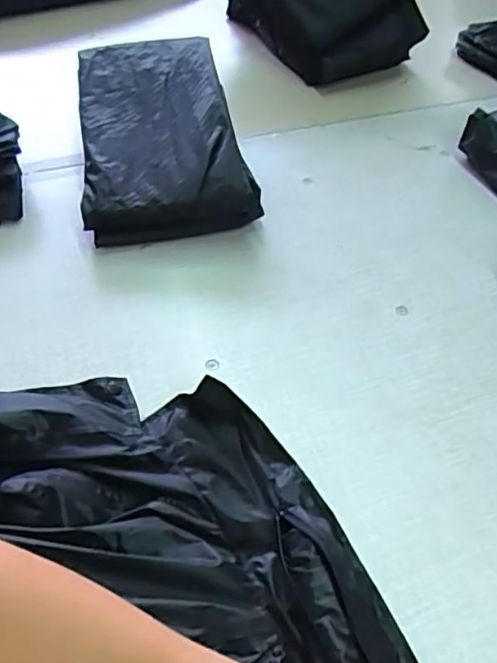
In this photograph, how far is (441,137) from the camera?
0.853m

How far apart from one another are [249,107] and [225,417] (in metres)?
0.586

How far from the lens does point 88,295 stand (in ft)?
2.046

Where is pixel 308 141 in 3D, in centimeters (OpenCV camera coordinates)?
(8.7, -27.4, 83.7)

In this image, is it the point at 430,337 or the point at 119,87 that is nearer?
the point at 430,337

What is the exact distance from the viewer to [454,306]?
0.648 meters

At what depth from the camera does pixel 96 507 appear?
474 millimetres

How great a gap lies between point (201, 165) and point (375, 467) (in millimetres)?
382

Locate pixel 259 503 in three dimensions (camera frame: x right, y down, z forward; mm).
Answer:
(9, 139, 474)

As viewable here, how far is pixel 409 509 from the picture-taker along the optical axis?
0.491 meters

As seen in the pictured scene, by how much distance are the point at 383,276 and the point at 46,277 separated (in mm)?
372

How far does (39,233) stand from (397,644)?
538 millimetres

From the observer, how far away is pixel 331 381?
0.570m

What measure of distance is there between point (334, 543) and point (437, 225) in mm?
457

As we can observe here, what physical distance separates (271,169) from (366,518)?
0.468 meters

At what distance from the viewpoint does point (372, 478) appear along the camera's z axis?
19.98 inches

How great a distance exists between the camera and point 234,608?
1.408 feet

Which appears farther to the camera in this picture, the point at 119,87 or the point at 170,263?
the point at 119,87

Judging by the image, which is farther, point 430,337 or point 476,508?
point 430,337

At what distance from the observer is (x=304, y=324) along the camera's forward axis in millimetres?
617

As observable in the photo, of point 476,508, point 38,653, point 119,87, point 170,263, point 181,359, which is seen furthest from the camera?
point 119,87

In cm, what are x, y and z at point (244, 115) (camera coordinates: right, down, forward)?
(-0.6, -33.2, 89.7)

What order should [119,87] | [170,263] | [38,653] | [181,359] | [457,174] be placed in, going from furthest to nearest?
[457,174]
[119,87]
[170,263]
[181,359]
[38,653]
